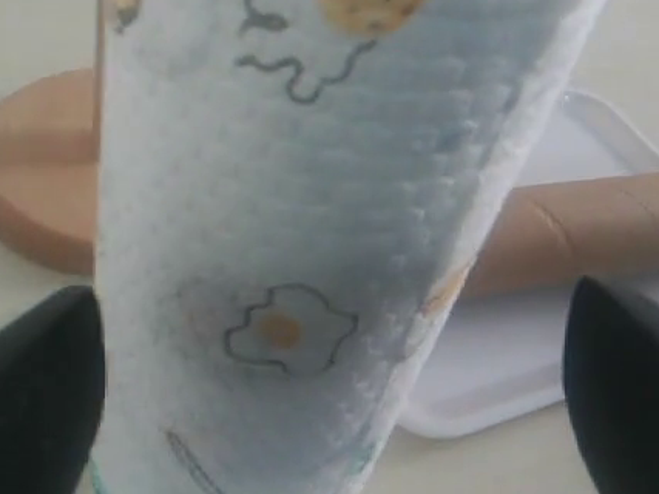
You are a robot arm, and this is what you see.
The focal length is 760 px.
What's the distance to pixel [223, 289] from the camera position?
0.13 metres

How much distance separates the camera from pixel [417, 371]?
0.17 metres

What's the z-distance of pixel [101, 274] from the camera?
0.16 metres

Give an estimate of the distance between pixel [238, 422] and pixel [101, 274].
0.04 metres

